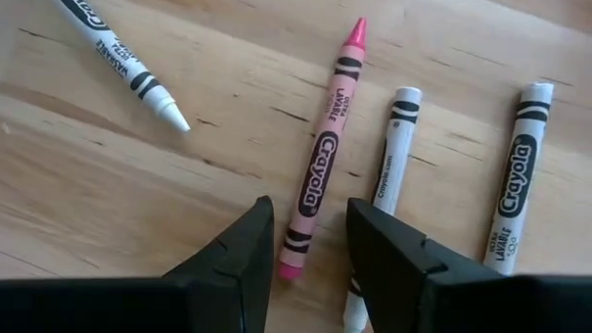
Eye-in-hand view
Operator: Work out how much the end effector should move sideways and vertically to point at the pink crayon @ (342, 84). Answer in m.
Robot: Right: 0.010 m and up: 0.040 m
Operator: camera to the pink crayon distance pls
Answer in m.
Robot: About 0.112 m
